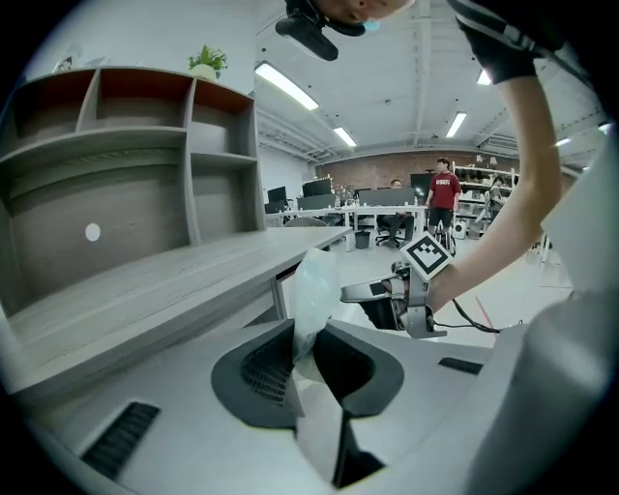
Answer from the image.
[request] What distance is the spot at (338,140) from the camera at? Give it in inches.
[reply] Close to 155.8 inches.
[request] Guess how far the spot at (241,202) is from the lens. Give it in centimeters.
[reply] Roughly 58.3 centimeters.
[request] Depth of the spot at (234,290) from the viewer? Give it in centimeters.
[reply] 12.6 centimeters from the camera.
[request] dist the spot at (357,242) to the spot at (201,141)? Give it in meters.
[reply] Best guess: 2.762 meters.
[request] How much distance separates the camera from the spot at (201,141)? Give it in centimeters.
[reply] Its depth is about 40.3 centimeters.
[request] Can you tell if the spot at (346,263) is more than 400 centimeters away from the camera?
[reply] No.
